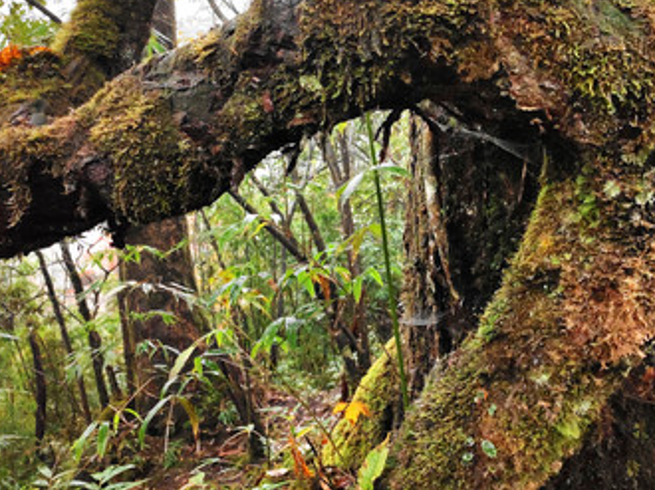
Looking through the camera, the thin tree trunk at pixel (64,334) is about 312 cm away.
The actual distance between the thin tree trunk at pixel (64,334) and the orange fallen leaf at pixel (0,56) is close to 231 cm.
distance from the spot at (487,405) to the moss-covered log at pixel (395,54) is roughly 62 cm
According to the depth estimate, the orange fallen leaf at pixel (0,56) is 118 cm from the camera.
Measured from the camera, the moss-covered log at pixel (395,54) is 102 cm away.
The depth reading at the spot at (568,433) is 98 cm.
